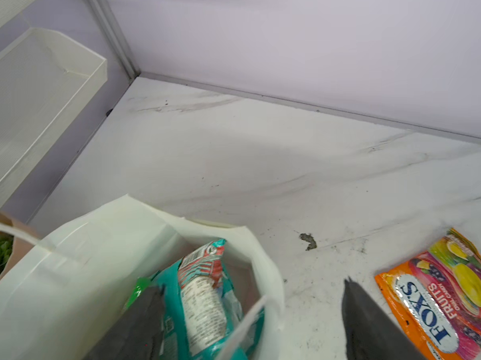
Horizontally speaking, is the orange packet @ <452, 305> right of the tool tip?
Yes.
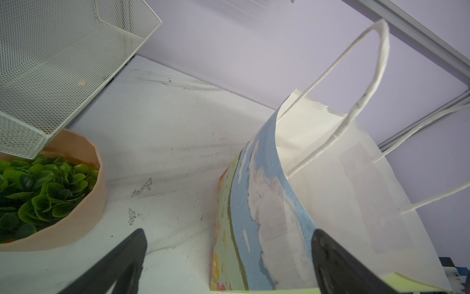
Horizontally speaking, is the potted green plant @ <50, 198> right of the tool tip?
No.
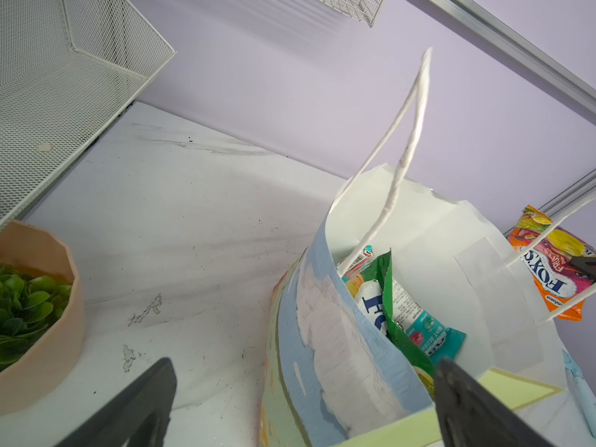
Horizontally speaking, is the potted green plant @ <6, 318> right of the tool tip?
No.
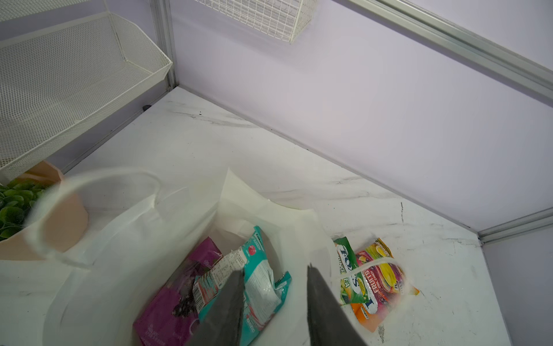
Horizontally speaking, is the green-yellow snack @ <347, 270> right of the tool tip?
Yes.
